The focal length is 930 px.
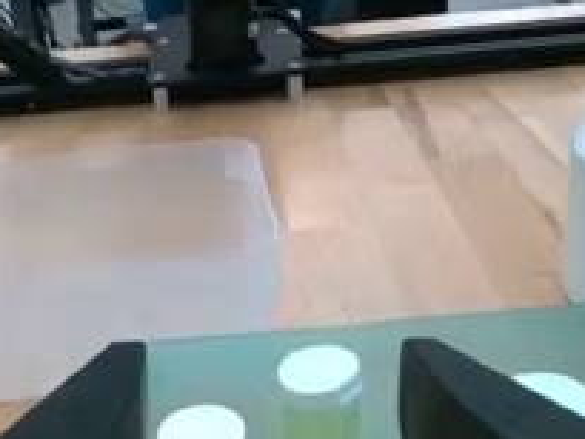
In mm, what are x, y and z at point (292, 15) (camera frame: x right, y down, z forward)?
(-2, -163, 748)

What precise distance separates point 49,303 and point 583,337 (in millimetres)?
200

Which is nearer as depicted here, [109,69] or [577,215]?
[577,215]

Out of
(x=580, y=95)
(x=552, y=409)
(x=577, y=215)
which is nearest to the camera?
(x=552, y=409)

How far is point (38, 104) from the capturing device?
731 mm

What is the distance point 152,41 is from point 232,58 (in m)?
0.08

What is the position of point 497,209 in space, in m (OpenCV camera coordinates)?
(0.113, -0.005, 0.535)

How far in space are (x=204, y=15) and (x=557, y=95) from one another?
0.884 ft

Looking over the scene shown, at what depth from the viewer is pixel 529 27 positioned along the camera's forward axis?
2.624ft

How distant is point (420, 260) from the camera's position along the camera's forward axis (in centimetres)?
48.3

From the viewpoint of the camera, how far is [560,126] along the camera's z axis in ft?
2.11

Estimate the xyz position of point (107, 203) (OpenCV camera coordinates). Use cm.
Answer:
(-10.0, -0.8, 49.0)

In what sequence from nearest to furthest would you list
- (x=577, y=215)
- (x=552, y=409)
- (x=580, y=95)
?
(x=552, y=409)
(x=577, y=215)
(x=580, y=95)

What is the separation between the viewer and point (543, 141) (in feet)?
2.04

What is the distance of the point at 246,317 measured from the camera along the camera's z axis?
40.5 centimetres

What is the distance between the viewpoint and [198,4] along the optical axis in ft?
2.33

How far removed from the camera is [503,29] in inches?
31.39

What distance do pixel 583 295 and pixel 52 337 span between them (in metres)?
0.24

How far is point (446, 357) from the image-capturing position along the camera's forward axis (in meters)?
0.10

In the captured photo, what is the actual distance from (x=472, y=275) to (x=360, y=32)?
1.282 ft

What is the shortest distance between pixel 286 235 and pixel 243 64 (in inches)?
9.86

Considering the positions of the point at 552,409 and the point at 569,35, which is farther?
the point at 569,35
